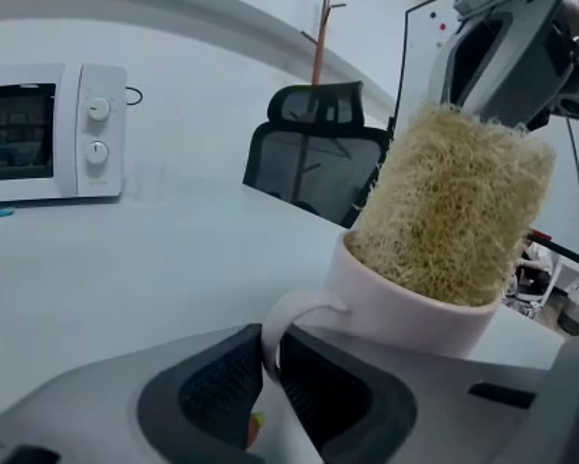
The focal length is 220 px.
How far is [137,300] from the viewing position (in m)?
0.155

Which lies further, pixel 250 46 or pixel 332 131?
pixel 250 46

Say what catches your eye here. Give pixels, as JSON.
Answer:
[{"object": "cup", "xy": [428, 303]}, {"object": "loofah scrubber", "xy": [457, 206]}]

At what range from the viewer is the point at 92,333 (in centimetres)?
11.0

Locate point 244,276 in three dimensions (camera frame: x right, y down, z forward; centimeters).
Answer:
(-4.8, 4.9, 23.1)

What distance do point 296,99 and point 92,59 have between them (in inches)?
29.92

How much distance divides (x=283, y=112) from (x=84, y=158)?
61.4cm

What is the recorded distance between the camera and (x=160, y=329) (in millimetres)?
137

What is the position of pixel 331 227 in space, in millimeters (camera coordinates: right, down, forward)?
(87, -9, 448)

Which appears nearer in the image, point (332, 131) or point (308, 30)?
point (332, 131)

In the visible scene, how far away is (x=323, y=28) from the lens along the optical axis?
764 millimetres

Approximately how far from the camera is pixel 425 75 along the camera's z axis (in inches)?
27.54

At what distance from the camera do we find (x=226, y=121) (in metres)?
0.872

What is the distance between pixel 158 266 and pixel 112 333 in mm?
99

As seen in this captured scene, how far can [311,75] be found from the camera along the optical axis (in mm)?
1061

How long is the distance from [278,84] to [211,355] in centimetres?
119.4

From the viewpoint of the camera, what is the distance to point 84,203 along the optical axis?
0.312 metres

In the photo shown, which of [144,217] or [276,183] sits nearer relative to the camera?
[144,217]
